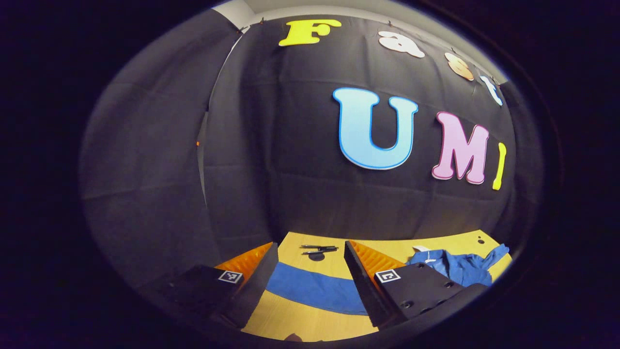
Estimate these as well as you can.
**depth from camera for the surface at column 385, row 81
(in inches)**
~15.5 in

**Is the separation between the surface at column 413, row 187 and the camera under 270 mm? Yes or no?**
No

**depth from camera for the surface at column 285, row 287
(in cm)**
~30.3 cm

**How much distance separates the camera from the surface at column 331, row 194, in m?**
~0.522 m

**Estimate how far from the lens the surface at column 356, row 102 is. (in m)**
~0.431 m

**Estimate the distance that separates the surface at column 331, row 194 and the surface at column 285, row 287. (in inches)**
~14.4 in

